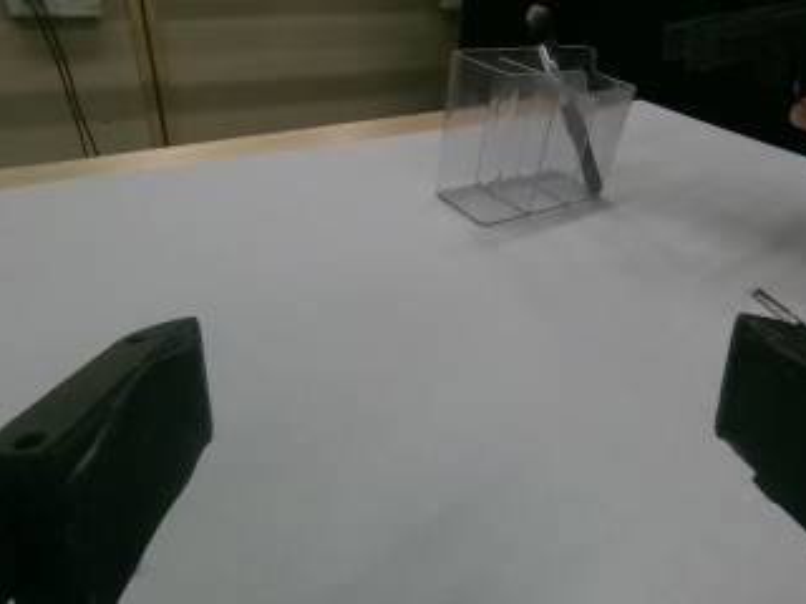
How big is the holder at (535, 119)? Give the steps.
Real size ≈ 11.7 cm
Opposite edges: (536, 49), (536, 212)
Size in pixels = 212 - 49 = 163 px
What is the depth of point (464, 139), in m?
0.359
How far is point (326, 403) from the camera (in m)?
0.229
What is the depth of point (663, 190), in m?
0.457
